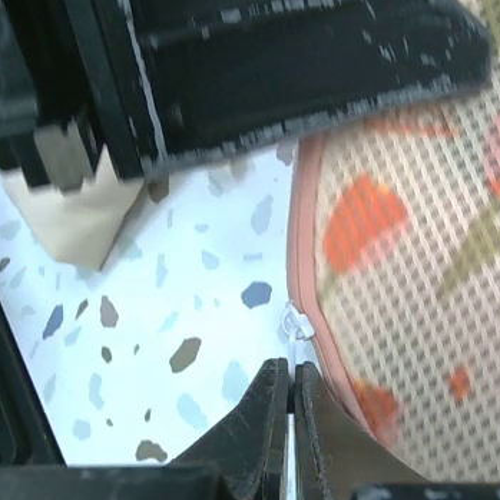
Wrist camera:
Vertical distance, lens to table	19.9cm
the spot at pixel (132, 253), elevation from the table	0.0cm
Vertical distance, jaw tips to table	7.0cm
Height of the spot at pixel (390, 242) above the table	8.1cm
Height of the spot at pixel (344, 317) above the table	8.0cm
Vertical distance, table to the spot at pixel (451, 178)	8.1cm
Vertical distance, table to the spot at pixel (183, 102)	12.9cm
